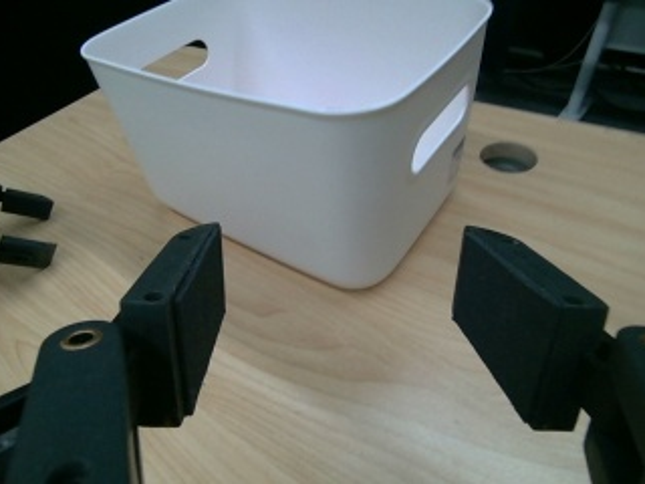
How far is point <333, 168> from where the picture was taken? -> 22.8 cm.
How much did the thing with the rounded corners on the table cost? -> The photo can't show its price.
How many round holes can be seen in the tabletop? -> One
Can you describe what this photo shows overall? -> A white plastic container with handle cutouts sits on a light wood-grain tabletop. The dark jaws of a gripper reach in from the left and right in the foreground, and more dark gripper-like tips show at the left edge. The background beyond the table is mostly dark.
